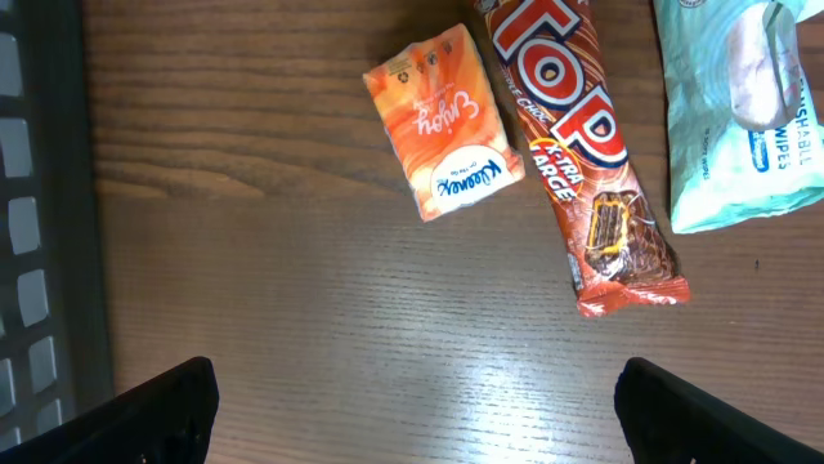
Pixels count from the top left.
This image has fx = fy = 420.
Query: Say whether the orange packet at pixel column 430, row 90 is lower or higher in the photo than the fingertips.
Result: The orange packet at pixel column 430, row 90 is higher in the photo.
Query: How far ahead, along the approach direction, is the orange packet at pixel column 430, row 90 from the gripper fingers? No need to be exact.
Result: 12 cm ahead.
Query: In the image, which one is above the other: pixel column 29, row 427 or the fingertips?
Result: The fingertips appear above pixel column 29, row 427 in the image.
